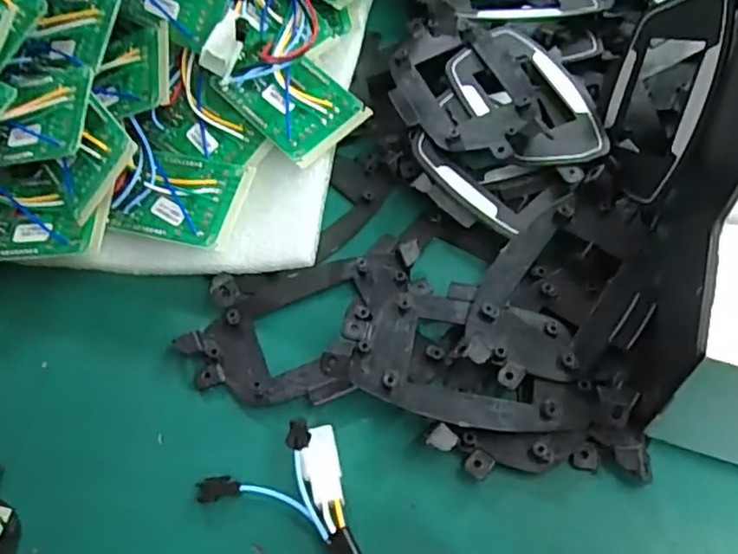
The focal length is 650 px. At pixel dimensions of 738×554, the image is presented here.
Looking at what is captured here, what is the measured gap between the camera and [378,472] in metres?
0.274

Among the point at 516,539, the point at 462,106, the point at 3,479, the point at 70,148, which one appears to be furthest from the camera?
the point at 462,106

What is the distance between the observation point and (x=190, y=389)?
11.93 inches

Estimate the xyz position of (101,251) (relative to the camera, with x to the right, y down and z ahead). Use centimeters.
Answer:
(-13.4, -1.3, 32.7)

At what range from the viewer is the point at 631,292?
0.300 meters

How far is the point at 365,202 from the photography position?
0.359m

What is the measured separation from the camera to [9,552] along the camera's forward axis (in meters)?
0.267

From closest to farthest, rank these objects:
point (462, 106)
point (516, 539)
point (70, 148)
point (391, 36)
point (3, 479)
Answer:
1. point (516, 539)
2. point (3, 479)
3. point (70, 148)
4. point (462, 106)
5. point (391, 36)

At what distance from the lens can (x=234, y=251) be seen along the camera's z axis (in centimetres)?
32.2

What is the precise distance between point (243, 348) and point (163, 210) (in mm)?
86

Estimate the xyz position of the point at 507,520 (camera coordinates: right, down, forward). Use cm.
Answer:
(5.6, 9.8, 26.2)

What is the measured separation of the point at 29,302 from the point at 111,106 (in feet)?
0.362

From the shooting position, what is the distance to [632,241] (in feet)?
1.032

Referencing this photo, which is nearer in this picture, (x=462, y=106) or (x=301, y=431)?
(x=301, y=431)

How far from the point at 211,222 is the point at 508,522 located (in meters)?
0.196

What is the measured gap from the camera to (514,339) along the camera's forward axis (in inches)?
11.55

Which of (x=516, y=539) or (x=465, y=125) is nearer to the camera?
(x=516, y=539)

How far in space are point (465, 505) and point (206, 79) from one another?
0.848 ft

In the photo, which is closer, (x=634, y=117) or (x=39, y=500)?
(x=39, y=500)

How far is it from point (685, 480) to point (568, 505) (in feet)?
0.156

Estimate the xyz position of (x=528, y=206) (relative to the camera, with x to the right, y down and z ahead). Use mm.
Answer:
(81, -36, 330)

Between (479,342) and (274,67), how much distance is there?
18.6 centimetres

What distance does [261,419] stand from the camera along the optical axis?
0.291 m
